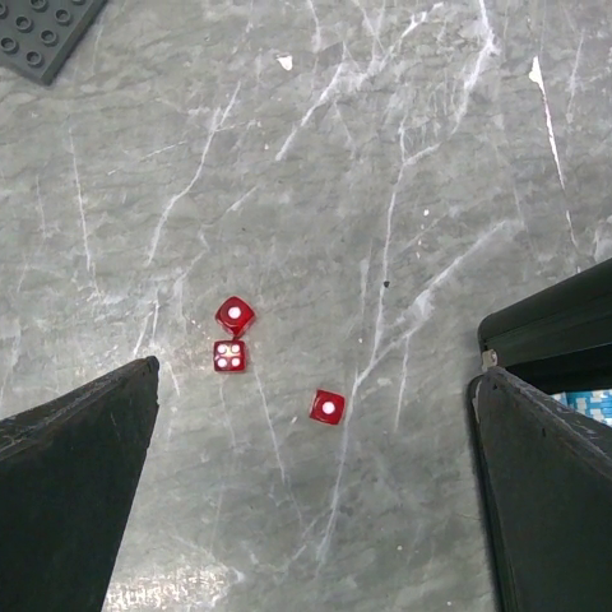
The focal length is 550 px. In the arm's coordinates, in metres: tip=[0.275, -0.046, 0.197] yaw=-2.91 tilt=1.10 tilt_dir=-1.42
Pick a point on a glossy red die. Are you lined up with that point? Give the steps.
Glossy red die: pixel (327, 411)
Spot straight below the gripper: (281, 400)
Offset right in the picture ≈ 0.025 m
Offset up in the picture ≈ -0.007 m
Picture right, in the arm's axes = (cos(yaw), sin(yaw)) = (cos(-2.91), sin(-2.91)) = (-0.973, -0.230)
Picture up, in the arm's axes = (-sin(yaw), cos(yaw)) = (0.230, -0.973)
Move = offset right × picture right + offset up × picture up = 0.025 × (-0.973, -0.230) + (-0.007) × (0.230, -0.973) = (-0.026, 0.001) m
Target = tip + move = (0.275, -0.046) + (-0.026, 0.001) = (0.249, -0.045) m
Distance to move = √((-0.026)² + 0.001²) = 0.026 m
Lined up (within 0.02 m)? 0.026 ≥ 0.02, so no
